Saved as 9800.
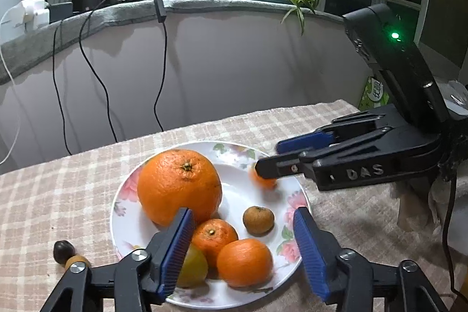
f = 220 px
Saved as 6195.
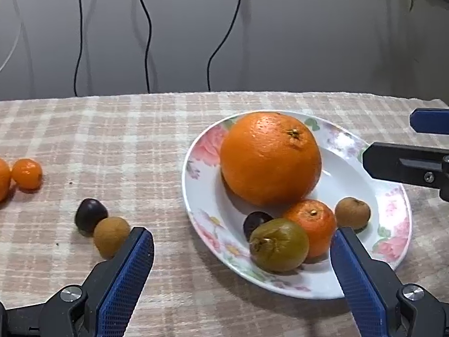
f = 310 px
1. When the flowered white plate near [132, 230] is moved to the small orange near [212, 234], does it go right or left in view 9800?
right
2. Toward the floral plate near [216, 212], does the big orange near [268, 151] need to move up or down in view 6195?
down
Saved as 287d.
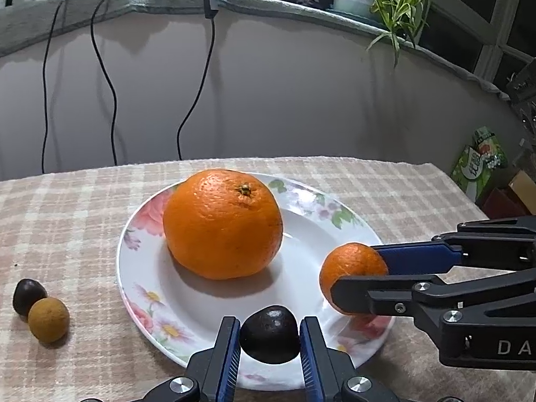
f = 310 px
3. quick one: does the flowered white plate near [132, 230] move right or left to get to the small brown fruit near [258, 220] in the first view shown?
right
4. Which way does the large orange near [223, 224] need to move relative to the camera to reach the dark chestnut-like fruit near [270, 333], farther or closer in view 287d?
closer
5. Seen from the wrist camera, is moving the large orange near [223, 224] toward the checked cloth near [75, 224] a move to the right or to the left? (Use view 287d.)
left
